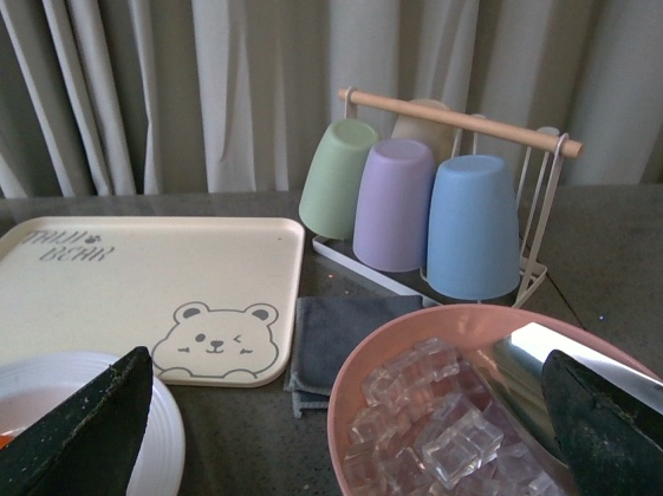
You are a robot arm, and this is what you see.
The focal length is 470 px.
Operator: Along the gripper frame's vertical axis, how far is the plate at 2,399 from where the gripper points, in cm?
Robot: 20 down
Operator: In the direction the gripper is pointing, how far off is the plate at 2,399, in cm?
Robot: 18
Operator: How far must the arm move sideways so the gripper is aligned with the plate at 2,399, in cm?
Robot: 24 left
